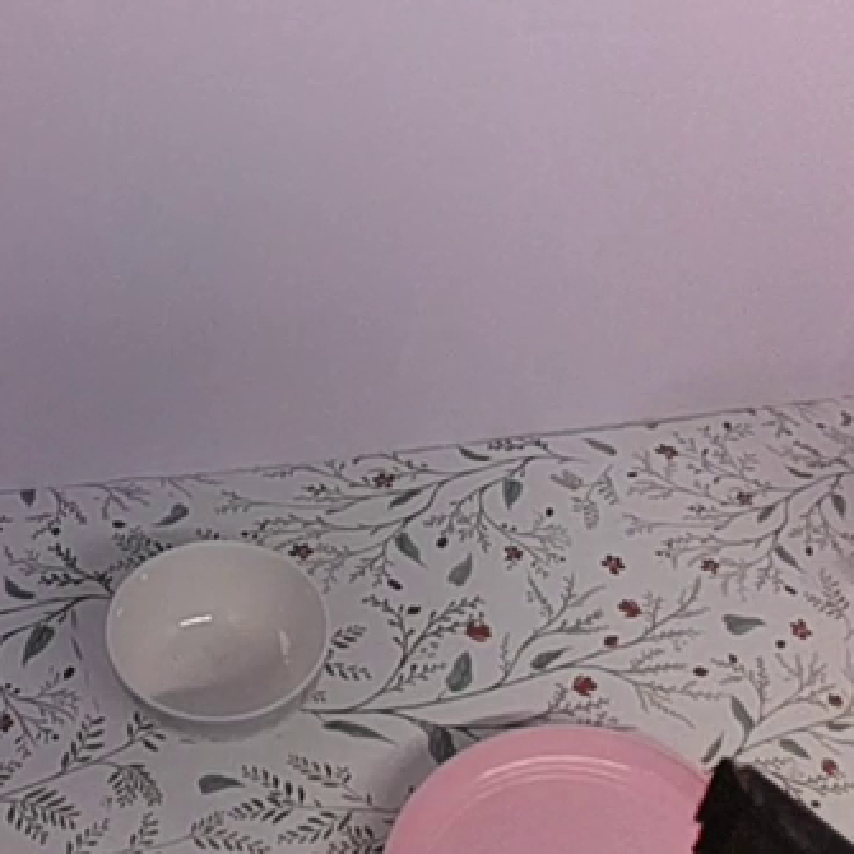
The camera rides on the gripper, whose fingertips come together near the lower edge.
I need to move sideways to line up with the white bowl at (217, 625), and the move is 7 centimeters to the left.
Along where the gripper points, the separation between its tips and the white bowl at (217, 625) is 31 centimeters.
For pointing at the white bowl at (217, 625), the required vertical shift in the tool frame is down.
